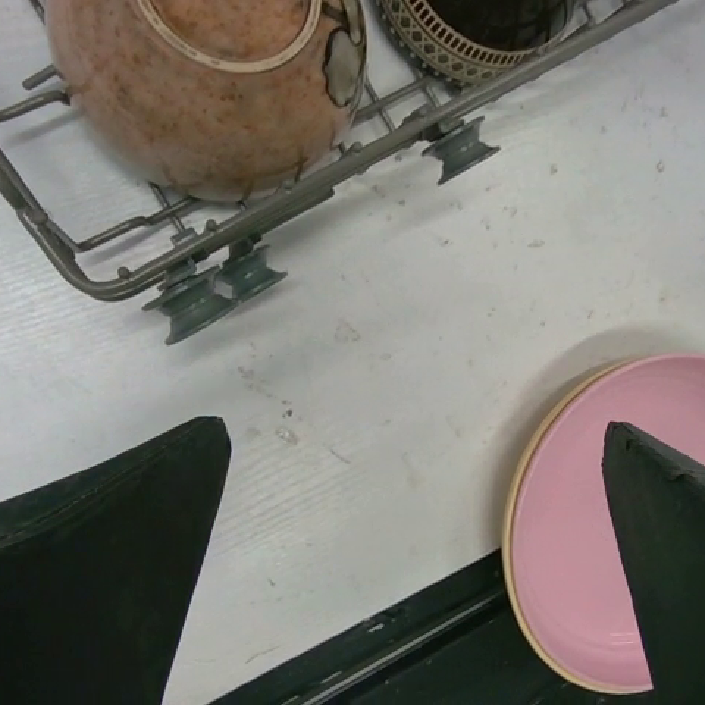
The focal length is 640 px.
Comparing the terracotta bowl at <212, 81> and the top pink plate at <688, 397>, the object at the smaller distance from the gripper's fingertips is the terracotta bowl.
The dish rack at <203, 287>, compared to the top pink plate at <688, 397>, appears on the left side in the image.
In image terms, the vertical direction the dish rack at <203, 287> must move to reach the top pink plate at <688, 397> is down.
